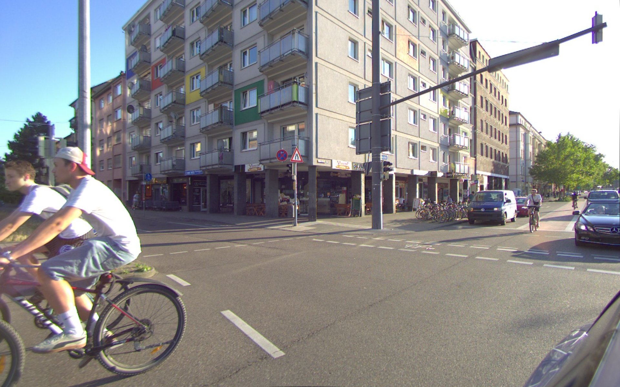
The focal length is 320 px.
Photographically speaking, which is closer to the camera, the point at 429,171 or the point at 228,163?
the point at 228,163

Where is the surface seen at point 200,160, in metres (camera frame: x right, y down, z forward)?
(-8.24, -2.21, 24.93)

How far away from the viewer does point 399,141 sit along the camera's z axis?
83.0 feet

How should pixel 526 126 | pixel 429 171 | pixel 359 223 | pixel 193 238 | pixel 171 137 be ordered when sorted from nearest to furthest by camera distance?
pixel 193 238, pixel 359 223, pixel 171 137, pixel 429 171, pixel 526 126

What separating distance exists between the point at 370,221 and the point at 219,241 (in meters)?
9.52

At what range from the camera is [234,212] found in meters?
23.2

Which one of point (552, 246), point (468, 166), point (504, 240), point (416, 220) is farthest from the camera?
point (468, 166)

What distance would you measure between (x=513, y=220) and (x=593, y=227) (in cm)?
1125

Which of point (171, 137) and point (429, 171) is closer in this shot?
point (171, 137)

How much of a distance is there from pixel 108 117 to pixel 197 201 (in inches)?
977

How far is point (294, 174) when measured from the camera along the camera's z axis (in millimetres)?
23269

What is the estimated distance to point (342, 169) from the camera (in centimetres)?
2236

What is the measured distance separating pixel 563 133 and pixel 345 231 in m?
67.3

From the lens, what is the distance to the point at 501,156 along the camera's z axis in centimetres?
5107

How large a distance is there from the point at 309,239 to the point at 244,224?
7133 mm

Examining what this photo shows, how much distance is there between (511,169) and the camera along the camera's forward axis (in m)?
66.4

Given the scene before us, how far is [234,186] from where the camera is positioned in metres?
23.2

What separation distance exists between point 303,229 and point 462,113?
88.0 ft

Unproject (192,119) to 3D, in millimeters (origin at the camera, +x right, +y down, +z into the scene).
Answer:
(-9802, -5831, 27642)

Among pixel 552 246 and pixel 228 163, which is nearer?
pixel 552 246

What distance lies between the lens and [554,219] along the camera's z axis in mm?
19560

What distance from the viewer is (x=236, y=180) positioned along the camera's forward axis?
23046 mm

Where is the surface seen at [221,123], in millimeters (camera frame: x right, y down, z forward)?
(-5932, -4482, 22438)
